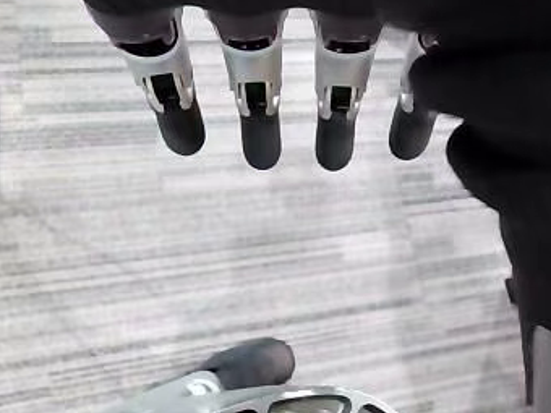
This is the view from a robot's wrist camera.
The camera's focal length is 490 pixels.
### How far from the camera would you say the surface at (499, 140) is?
6.4 centimetres

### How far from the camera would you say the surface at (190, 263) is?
59.3 centimetres

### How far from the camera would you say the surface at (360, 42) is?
16.5 centimetres

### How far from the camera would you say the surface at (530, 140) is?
5.8 centimetres

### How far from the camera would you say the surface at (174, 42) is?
15.1 centimetres

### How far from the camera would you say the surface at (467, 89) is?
6.4 centimetres

